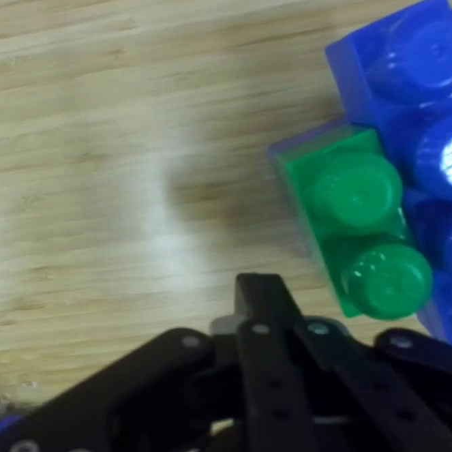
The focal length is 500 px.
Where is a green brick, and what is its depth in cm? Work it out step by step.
Location: (341, 178)
Edges: (313, 245), (400, 208)
Span in pixels = √((400 - 313)² + (245 - 208)²) = 95 px
True span ≈ 3.1 cm
Distance = focal length × true span / span in pixels = 500 × 3.1 / 95 = 16.3 cm
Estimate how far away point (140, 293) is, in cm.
27.2
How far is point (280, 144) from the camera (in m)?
0.23
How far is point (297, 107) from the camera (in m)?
0.24
